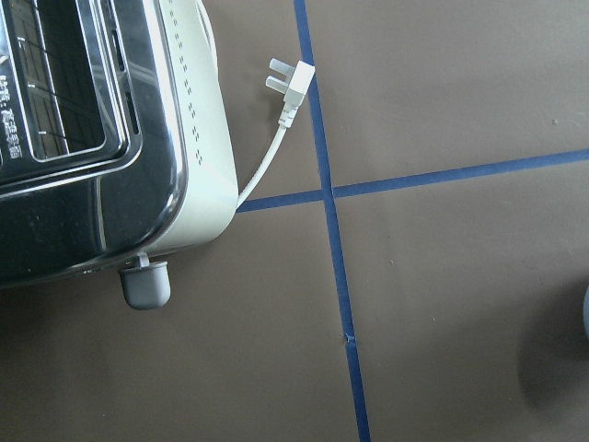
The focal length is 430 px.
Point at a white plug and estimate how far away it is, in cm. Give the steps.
Pixel: (295, 85)
Opposite edges: (266, 83), (303, 98)
Size in the image = √((303 - 266)² + (98 - 83)²) = 40 px
Real size ≈ 3.5 cm
Distance from the camera = focal length · real size / size in the image = 430 · 3.5 / 40 = 37.6 cm
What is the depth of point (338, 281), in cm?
38.7
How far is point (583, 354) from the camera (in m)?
0.378
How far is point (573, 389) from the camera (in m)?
0.379
